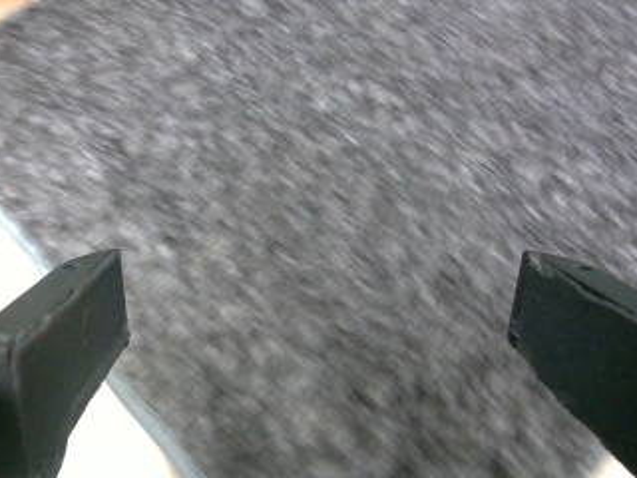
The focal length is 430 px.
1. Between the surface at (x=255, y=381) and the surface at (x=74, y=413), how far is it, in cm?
6.1
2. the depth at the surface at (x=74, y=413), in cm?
6.8
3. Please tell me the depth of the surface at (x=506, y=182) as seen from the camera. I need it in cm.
15.8
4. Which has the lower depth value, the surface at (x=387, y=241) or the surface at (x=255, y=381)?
surface at (x=255, y=381)
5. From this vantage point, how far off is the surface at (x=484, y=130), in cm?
16.7
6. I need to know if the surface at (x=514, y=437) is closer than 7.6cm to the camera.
No
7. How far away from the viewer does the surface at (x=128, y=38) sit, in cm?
18.0
